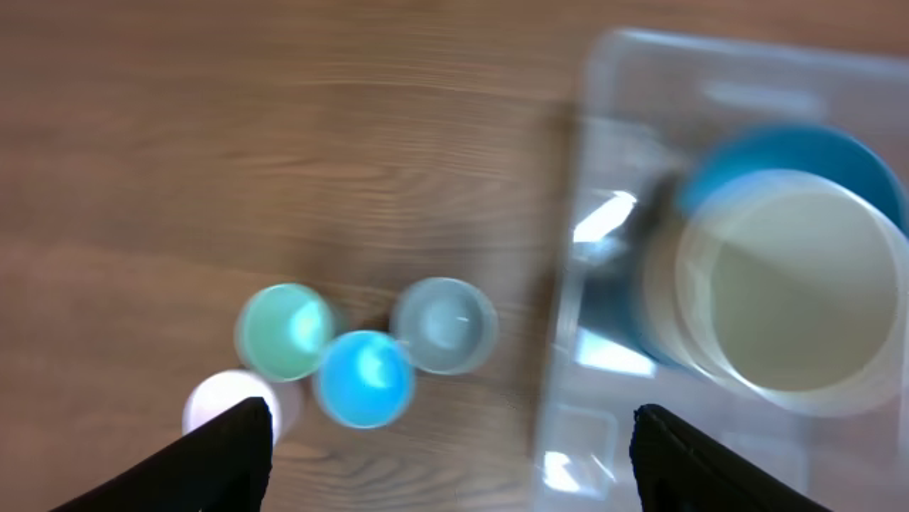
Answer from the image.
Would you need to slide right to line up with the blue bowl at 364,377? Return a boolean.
False
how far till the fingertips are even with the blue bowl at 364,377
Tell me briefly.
Something like 25.0 cm.
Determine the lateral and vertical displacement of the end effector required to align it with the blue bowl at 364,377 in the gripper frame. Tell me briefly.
You'd move 8.2 cm left and 20.4 cm down.
